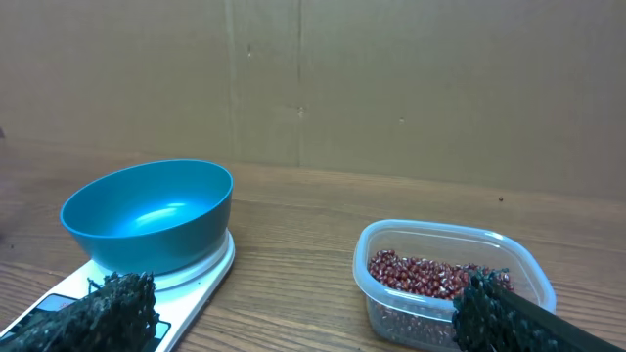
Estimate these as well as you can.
How far from the tips of my gripper is the scale at (188,285)? Give it in meters.
about 0.271 metres
How far from the tips of my gripper is the bowl at (144,218)? Give it in meters.
about 0.365 metres
